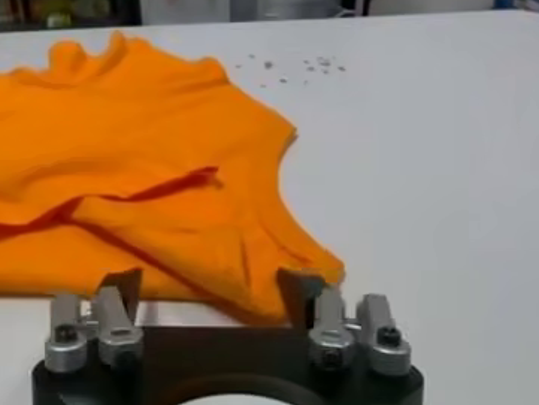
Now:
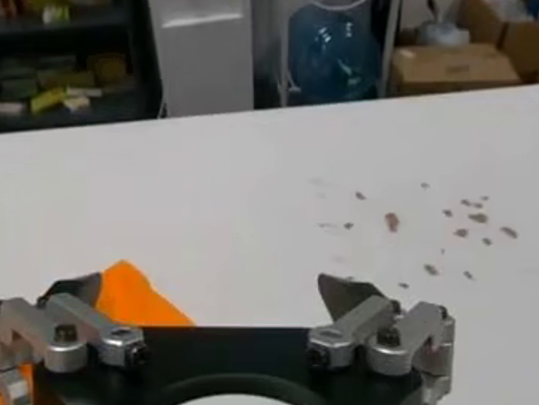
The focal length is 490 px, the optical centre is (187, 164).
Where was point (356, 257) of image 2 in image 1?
[238, 76]
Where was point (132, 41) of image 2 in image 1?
hidden
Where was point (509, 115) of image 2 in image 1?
[369, 25]
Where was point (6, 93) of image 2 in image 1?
hidden
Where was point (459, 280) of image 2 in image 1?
[299, 83]
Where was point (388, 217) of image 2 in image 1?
[266, 62]
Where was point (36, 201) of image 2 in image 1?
[29, 56]
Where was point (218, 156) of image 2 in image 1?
[162, 39]
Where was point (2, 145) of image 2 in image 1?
[7, 35]
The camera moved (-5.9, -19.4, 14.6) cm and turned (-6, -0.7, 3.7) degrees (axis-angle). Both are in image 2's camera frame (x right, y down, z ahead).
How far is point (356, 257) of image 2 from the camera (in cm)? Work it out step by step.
Match in image 1: (238, 76)
Lens distortion: small
Without the rotation = (238, 76) rotated by (6, 0.7, -3.7) degrees = (238, 18)
Parallax in y = 18 - 257 = -239 px
Pixels from centre = 18 - 164 = -146 px
Depth = (focal length * move down - pixels from centre * move ahead) / parallax = (490 * (-19.4) - (-146) * 14.6) / (-239) = (-9506 - (-2131.6)) / (-239) = -7374.4 / (-239) = 30.9 cm
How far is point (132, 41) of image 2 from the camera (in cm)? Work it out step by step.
Match in image 1: hidden, so can't triangulate
Estimated depth ≈ 155.7 cm
